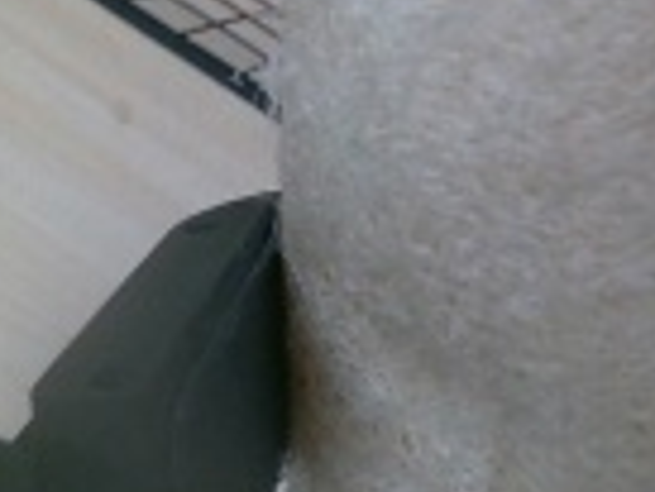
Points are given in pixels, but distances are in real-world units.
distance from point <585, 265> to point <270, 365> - 3.1cm
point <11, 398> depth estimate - 32.1cm
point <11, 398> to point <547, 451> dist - 26.8cm
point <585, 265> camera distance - 7.1cm
